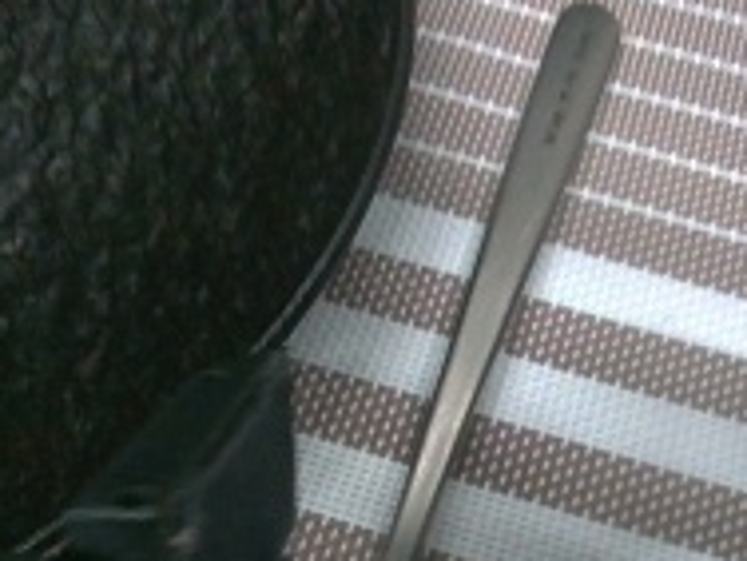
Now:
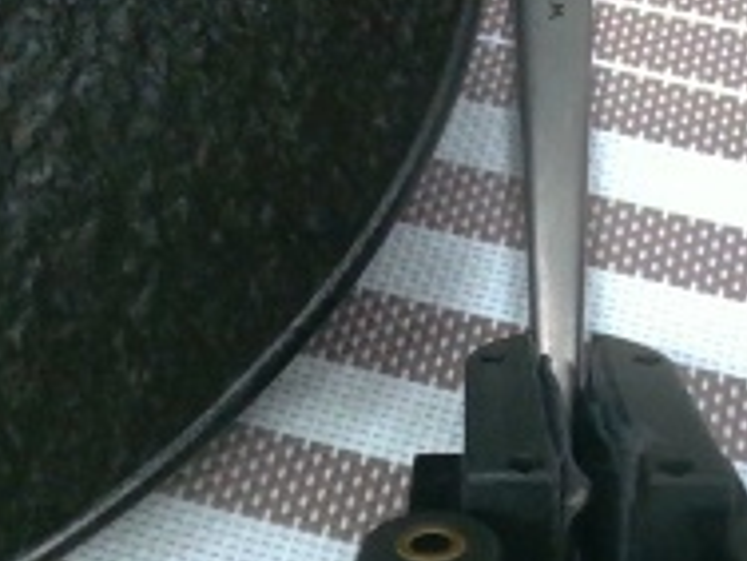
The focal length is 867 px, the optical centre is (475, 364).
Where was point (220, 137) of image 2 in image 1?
[170, 223]
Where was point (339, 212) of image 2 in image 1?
[263, 297]
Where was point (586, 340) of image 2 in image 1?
[474, 411]
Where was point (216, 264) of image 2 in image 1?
[156, 334]
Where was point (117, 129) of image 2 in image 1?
[81, 209]
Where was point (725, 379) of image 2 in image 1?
[591, 451]
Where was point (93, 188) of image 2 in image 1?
[57, 260]
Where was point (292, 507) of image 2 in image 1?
hidden
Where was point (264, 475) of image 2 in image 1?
hidden
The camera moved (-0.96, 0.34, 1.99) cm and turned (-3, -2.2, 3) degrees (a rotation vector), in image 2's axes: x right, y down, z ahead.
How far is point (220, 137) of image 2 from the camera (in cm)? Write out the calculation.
In image 1: (170, 223)
Lens distortion: small
Corrected for the turn = (170, 223) rotated by (3, 2.2, -3) degrees = (196, 193)
Parallax in y = 193 − 137 = 56 px
Pixels from centre = 193 − 364 = -171 px
Depth = (focal length × move down − pixels from centre × move ahead) ÷ parallax = (867 × 0.34 − (-171) × 1.99) ÷ 56 = (294.78 − (-340.29)) ÷ 56 = 635.07 ÷ 56 = 11.3 cm
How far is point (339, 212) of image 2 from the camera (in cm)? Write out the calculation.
In image 1: (263, 297)
Lens distortion: small
Corrected for the turn = (263, 297) rotated by (3, 2.2, -3) degrees = (293, 262)
Parallax in y = 262 − 212 = 50 px
Pixels from centre = 262 − 364 = -102 px
Depth = (focal length × move down − pixels from centre × move ahead) ÷ parallax = (867 × 0.34 − (-102) × 1.99) ÷ 50 = (294.78 − (-202.98)) ÷ 50 = 497.76 ÷ 50 = 10.0 cm
